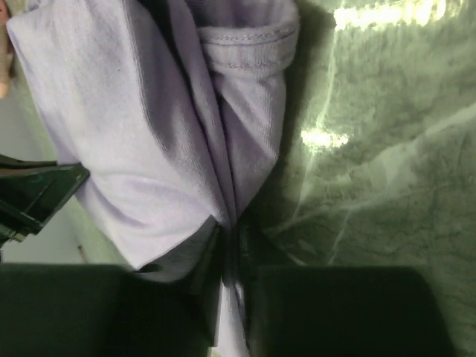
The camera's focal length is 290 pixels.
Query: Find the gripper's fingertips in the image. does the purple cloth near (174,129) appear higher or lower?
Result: Higher.
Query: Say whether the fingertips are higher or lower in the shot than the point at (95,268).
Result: Higher.
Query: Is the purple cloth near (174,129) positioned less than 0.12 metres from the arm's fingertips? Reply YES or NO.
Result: YES.
